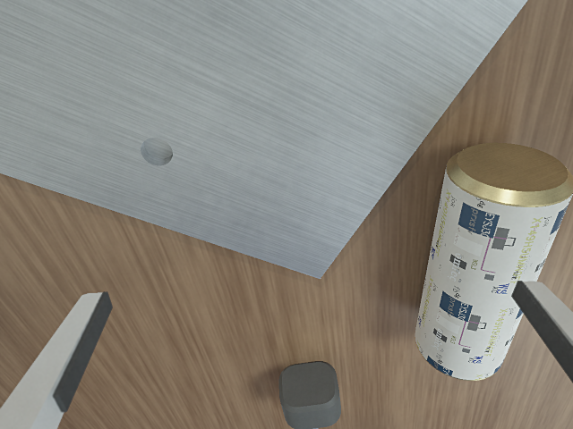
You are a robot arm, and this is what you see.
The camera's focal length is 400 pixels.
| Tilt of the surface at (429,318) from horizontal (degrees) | 77 |
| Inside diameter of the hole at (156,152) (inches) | 0.6 |
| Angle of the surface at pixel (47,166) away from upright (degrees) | 90 |
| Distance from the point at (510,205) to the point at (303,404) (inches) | 7.6 |
